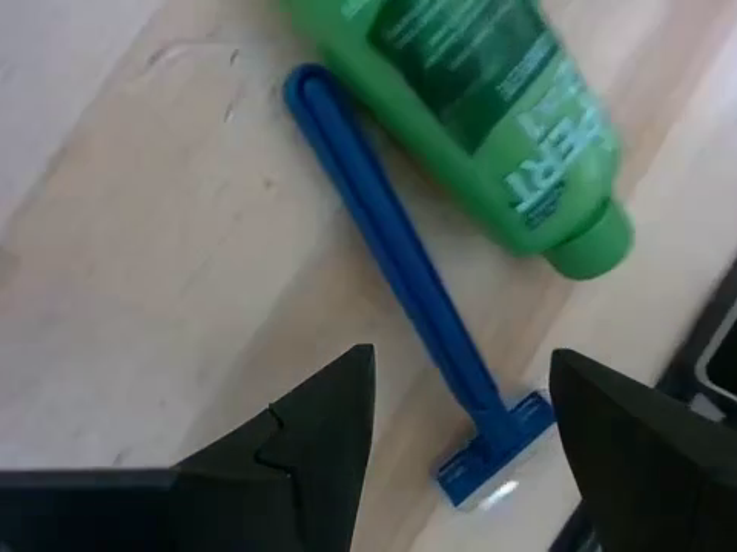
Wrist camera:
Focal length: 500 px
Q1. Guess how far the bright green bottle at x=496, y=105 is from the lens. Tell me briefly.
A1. Relative to the camera, the bright green bottle at x=496, y=105 sits at a depth of 8.6cm.

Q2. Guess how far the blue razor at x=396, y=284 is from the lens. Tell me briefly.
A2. Relative to the camera, the blue razor at x=396, y=284 sits at a depth of 10.9cm.

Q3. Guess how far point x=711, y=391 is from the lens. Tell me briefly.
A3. Relative to the camera, point x=711, y=391 sits at a depth of 15.6cm.

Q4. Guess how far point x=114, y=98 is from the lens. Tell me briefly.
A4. Relative to the camera, point x=114, y=98 sits at a depth of 8.7cm.

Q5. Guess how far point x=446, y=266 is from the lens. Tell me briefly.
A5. Relative to the camera, point x=446, y=266 sits at a depth of 12.3cm.

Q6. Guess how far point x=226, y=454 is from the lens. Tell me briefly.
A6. Relative to the camera, point x=226, y=454 sits at a depth of 6.3cm.

